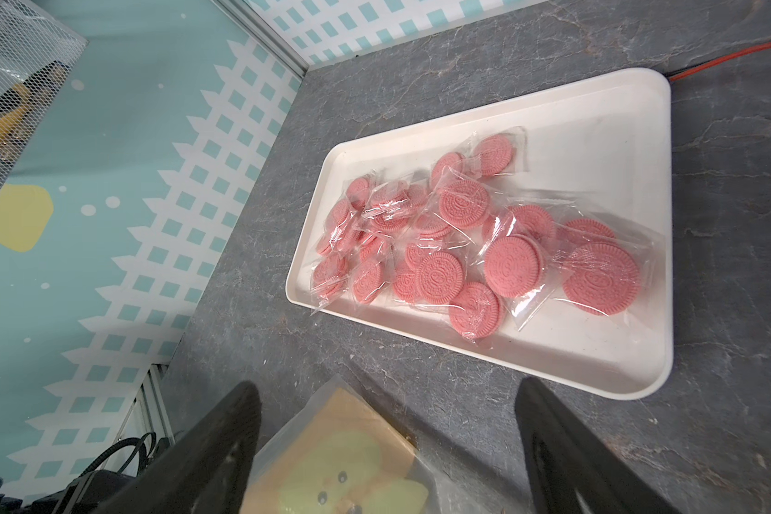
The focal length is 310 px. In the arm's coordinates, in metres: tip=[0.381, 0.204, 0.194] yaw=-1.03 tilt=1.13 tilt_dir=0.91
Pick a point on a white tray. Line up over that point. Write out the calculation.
White tray: at (597, 122)
Going straight down, the gripper lands at: (540, 419)
Gap right in the image ≈ 0.099 m
Gap up in the image ≈ 0.205 m
Image right, in the arm's axes = (cos(yaw), sin(yaw)) = (cos(-1.03), sin(-1.03)) = (0.515, -0.857)
Image up, in the arm's axes = (-sin(yaw), cos(yaw)) = (0.857, 0.515)
Move = gap right * image right + gap up * image up = 0.099 * (0.515, -0.857) + 0.205 * (0.857, 0.515) = (0.227, 0.021) m
Goal = tip + move = (0.381, 0.204) + (0.227, 0.021) = (0.608, 0.225) m
Distance to move = sqrt(0.227^2 + 0.021^2) = 0.228 m
Already lined up (within 0.02 m)? 0.228 >= 0.02, so no
